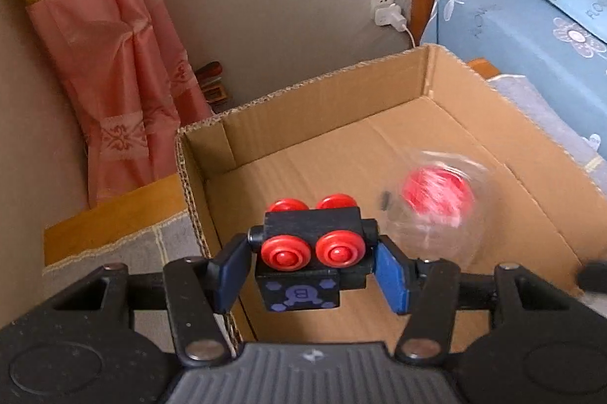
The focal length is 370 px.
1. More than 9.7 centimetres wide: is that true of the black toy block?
No
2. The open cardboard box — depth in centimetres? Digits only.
35.1
